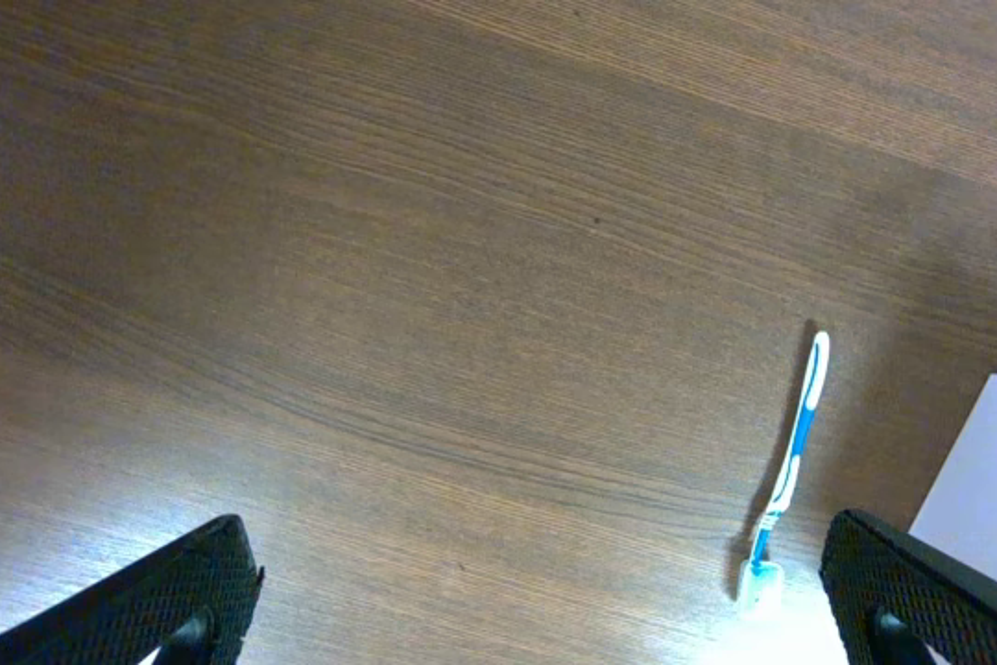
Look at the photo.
Prompt: Robot, how far up or down in your own frame do you need to shift to line up with the blue-and-white toothbrush in centimeters? Round it. Format: JSON Positive means up.
Response: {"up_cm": -25}

Prompt: How far ahead, along the approach direction, is the blue-and-white toothbrush from the gripper fingers in centimeters? Round it. Format: JSON
Response: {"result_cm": 21}

Prompt: Before grasping the blue-and-white toothbrush, should you move the gripper right? Format: JSON
Response: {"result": true}

